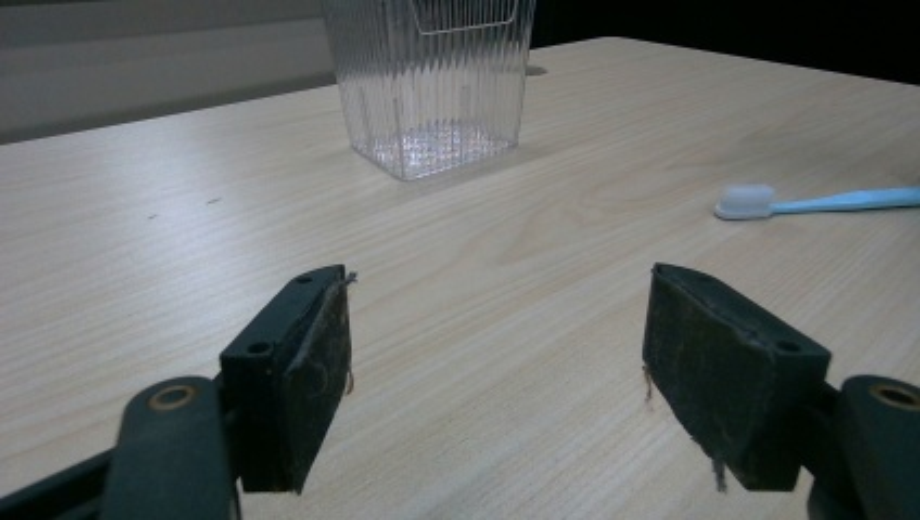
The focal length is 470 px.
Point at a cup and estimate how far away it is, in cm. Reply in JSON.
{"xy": [430, 85], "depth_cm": 26.6}
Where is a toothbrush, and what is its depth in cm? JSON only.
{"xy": [816, 204], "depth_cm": 25.7}
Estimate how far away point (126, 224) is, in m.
0.254
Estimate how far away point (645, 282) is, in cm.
20.7
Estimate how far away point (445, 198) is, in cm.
27.5
